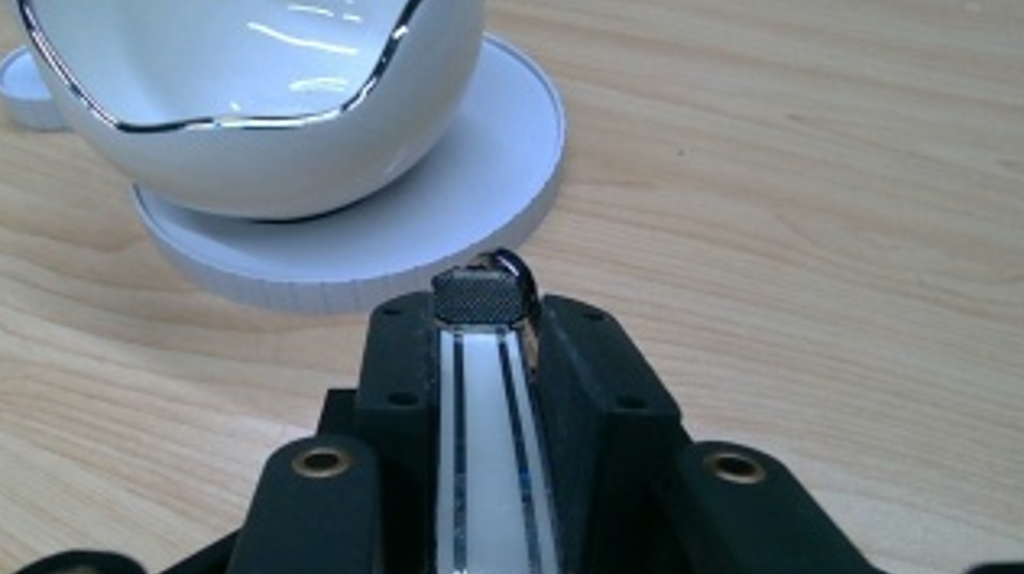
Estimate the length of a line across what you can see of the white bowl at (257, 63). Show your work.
Physical span ≈ 11.8 cm
Edge pixels: (46, 81), (468, 81)
Apparent span = 468 - 46 = 422 px
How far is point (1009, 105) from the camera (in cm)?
28.1
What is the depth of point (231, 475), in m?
0.199
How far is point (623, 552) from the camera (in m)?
0.080
